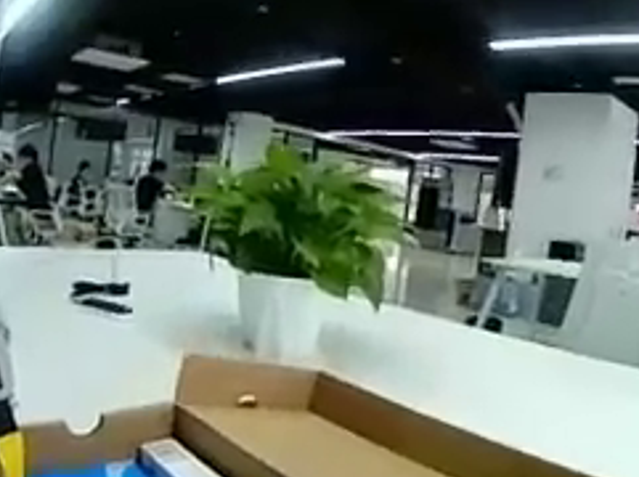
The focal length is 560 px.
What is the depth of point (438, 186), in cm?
532.5
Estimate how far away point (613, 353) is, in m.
1.127
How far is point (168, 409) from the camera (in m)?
0.386
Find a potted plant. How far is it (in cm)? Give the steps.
Pixel: (295, 221)
Endpoints: (238, 272), (394, 205)
Apparent size = sqrt((394 - 238)**2 + (272 - 205)**2) = 170 px
Physical size ~ 27.0 cm
Depth = focal length * physical size / apparent size = 560 * 27.0 / 170 = 88.9 cm
